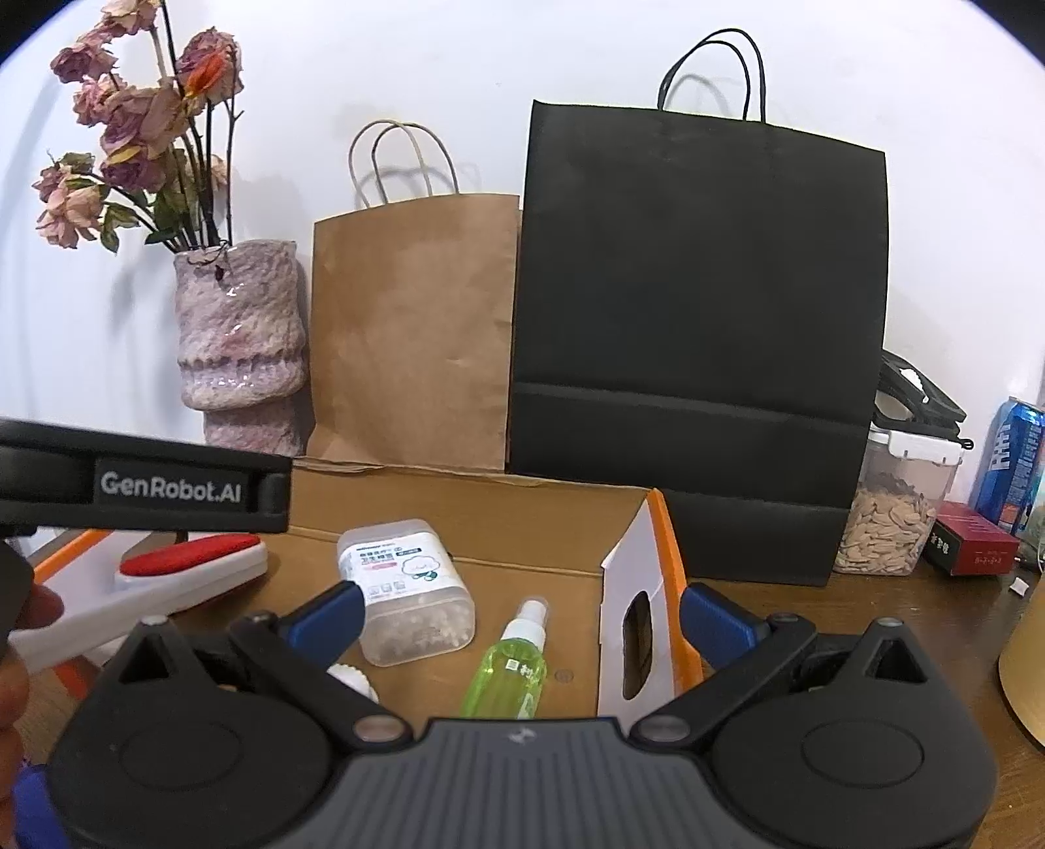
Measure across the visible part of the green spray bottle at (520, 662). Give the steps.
Real size ≈ 2.9 cm
Edges: (485, 653), (546, 670)
Size in the image = √((546 - 485)² + (670 - 653)²) = 63 px
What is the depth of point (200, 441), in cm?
53.7
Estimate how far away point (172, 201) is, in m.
0.286
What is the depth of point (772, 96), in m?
0.283
